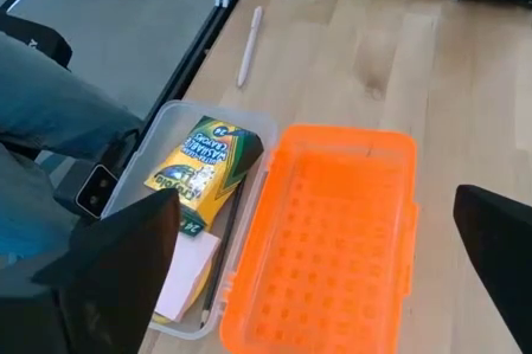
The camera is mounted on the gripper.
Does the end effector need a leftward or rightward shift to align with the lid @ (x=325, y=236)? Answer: right
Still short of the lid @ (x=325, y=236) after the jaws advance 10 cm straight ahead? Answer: yes
